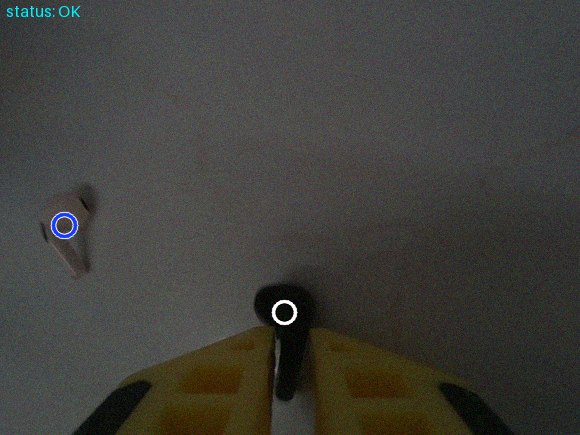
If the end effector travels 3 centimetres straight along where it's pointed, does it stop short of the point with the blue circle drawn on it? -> Yes.
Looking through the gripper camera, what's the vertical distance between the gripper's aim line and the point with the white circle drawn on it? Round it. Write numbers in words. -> One centimetre up.
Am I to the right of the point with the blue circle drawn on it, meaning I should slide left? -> Yes.
